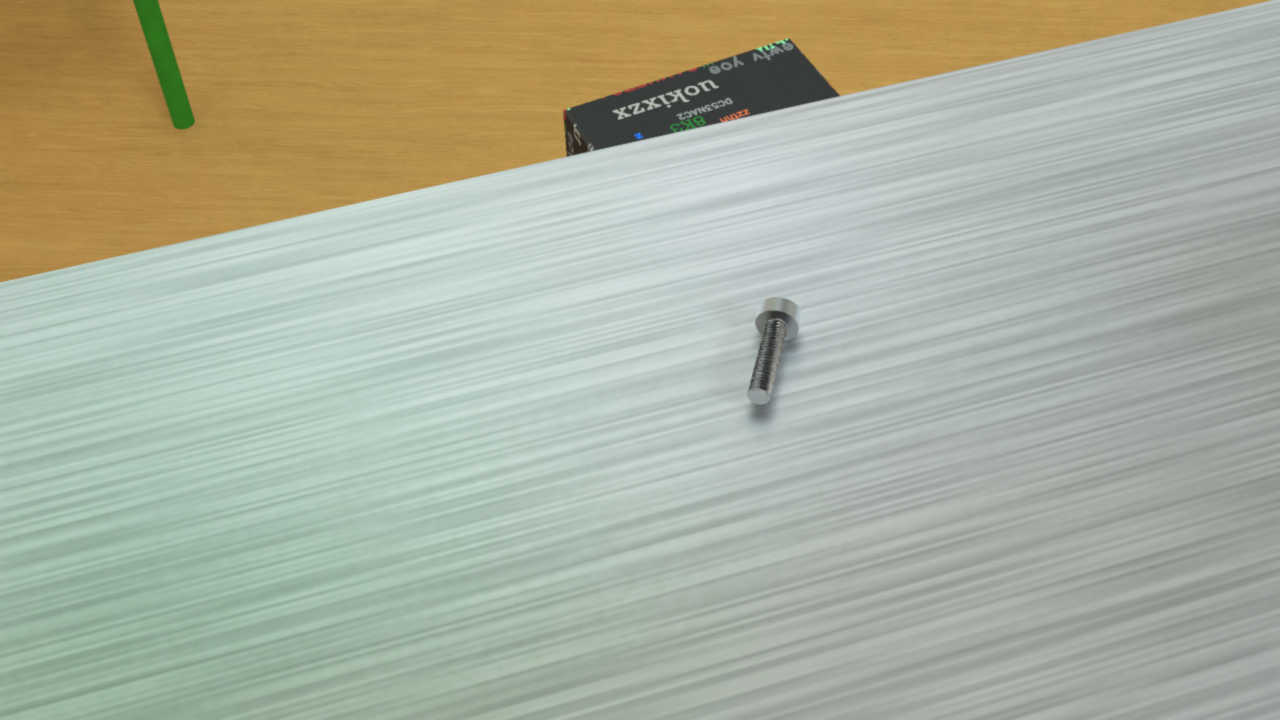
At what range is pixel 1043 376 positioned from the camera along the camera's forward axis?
0.262 m

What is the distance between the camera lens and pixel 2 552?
0.244m

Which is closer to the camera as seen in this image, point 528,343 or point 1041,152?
point 528,343

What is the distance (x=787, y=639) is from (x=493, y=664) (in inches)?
1.72

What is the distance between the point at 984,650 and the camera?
228 millimetres

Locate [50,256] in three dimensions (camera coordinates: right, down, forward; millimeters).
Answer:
(-705, -124, 1856)

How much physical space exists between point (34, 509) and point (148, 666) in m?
0.038

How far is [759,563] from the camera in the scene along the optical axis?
0.784 ft

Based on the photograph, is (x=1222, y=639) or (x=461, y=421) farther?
(x=461, y=421)

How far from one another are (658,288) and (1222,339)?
0.321ft

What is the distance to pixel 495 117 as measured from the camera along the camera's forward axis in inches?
78.96

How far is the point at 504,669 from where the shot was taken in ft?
0.747

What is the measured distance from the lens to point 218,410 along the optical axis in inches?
10.30

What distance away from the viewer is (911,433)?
0.836 feet

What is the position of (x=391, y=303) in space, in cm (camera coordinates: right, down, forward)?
(-4.4, -1.0, 27.7)

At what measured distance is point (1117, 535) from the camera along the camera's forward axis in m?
0.241

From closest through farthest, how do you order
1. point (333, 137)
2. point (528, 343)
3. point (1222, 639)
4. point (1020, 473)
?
point (1222, 639) → point (1020, 473) → point (528, 343) → point (333, 137)

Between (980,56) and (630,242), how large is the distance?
187.6 centimetres

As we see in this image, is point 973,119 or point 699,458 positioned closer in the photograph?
point 699,458

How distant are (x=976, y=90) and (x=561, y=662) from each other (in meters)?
0.152

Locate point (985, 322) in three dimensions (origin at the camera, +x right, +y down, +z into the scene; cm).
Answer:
(6.0, -0.7, 27.1)

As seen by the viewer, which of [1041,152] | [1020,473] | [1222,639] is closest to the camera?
[1222,639]
